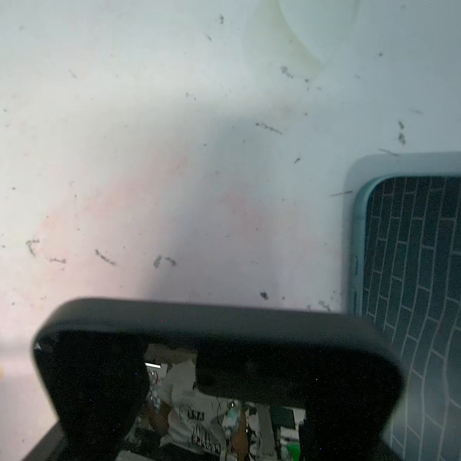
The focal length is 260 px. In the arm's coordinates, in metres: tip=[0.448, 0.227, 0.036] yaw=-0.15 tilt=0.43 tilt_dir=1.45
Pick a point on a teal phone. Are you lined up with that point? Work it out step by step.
Teal phone: pixel (451, 279)
Going straight down, the gripper lands at: (201, 362)
Gap right in the image ≈ 0.100 m
Gap up in the image ≈ 0.035 m
Image right, in the arm's axes = (cos(yaw), sin(yaw)) = (cos(-0.15), sin(-0.15)) = (0.989, -0.149)
Image up, in the arm's axes = (-sin(yaw), cos(yaw)) = (0.149, 0.989)
Move = gap right × image right + gap up × image up = 0.100 × (0.989, -0.149) + 0.035 × (0.149, 0.989) = (0.104, 0.020) m
Goal = tip + move = (0.448, 0.227) + (0.104, 0.020) = (0.552, 0.247) m
Length of the move = √(0.104² + 0.020²) = 0.106 m
Lined up (within 0.02 m)? 0.106 ≥ 0.02, so no
